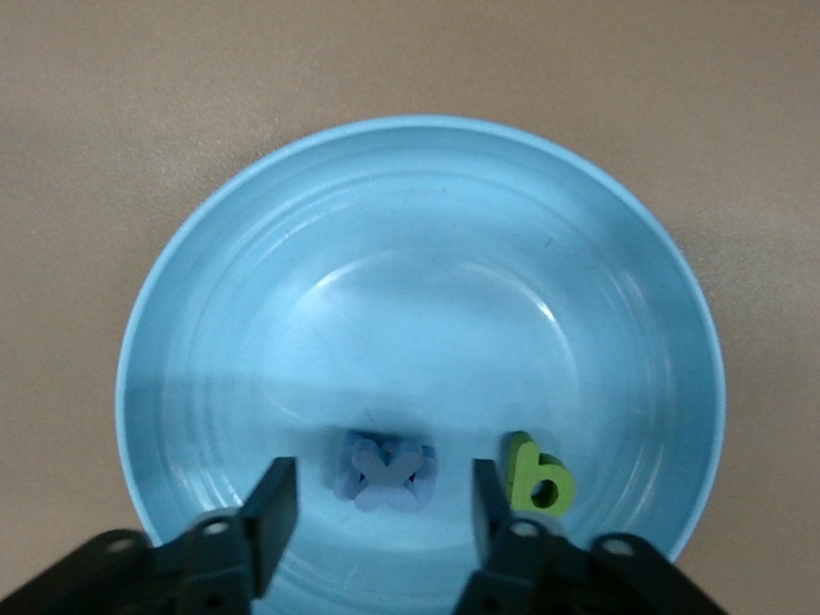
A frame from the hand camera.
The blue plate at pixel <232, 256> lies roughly 94mm from the fingertips.
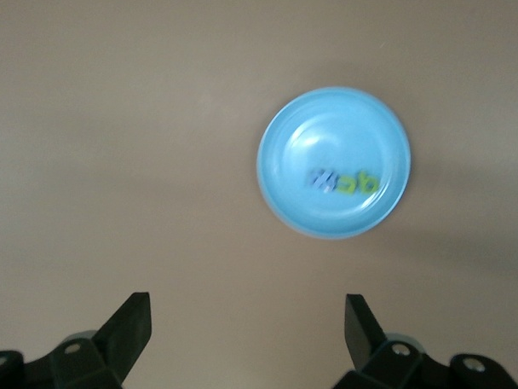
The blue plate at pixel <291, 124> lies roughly 332mm from the fingertips.
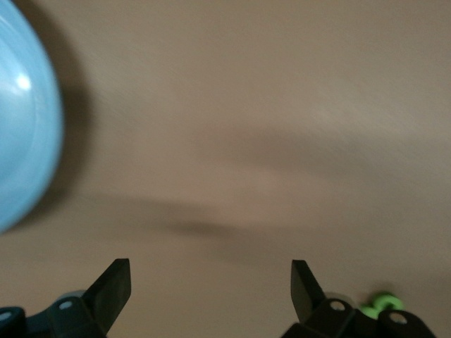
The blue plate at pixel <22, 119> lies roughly 174mm from the fingertips.
